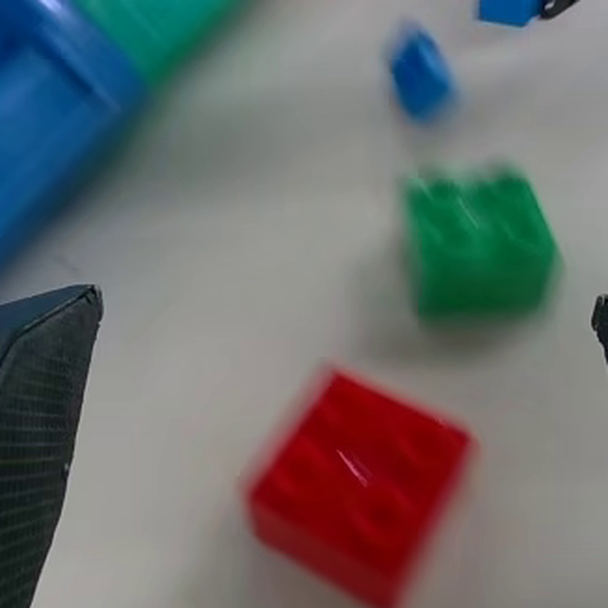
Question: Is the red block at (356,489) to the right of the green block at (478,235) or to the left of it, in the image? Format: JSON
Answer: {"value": "left"}

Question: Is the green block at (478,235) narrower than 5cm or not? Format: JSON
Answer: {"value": true}

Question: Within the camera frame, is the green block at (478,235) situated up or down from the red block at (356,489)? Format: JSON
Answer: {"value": "up"}

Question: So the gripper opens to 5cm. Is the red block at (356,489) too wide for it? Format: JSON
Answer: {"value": false}

